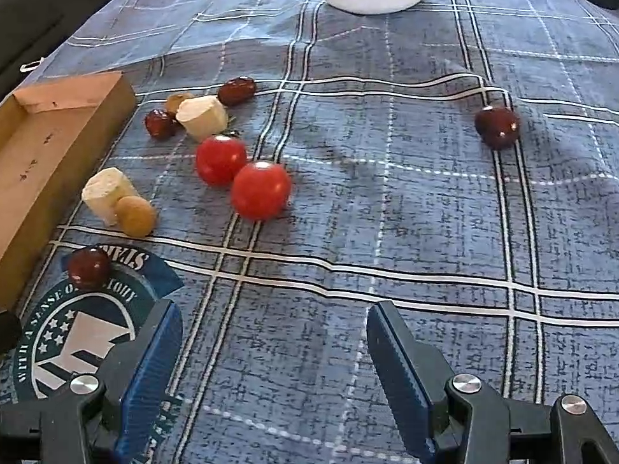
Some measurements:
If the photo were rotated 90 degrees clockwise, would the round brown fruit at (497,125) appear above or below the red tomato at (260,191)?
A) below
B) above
A
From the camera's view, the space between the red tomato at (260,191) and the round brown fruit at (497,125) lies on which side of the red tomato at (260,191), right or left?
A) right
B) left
A
